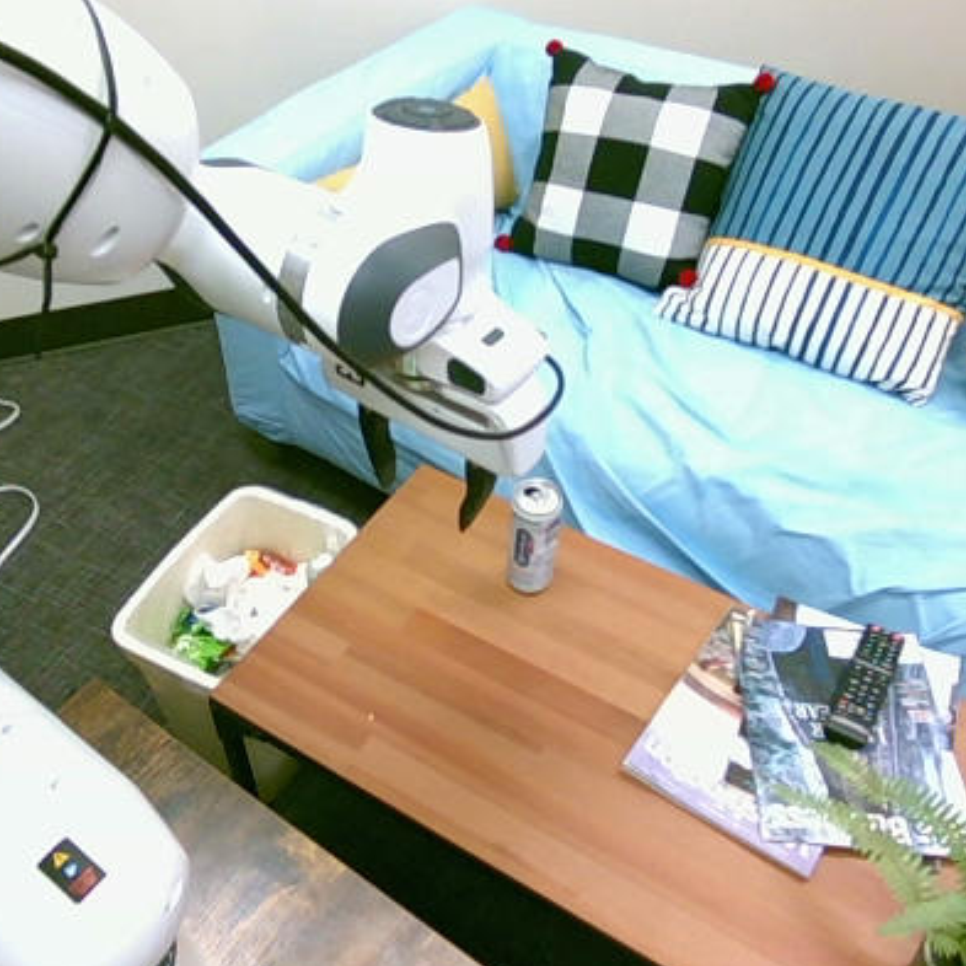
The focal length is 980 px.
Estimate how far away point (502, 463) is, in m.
0.733
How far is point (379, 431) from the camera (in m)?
0.824
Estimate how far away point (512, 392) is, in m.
0.693
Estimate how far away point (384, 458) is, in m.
0.843
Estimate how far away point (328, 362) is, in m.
0.800
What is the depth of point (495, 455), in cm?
73.3
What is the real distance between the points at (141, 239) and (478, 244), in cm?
31.0
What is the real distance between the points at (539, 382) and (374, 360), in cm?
16.3
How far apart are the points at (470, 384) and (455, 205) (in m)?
0.127
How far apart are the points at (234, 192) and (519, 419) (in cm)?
24.6
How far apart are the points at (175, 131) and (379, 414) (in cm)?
45.0
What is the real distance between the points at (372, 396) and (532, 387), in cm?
14.6
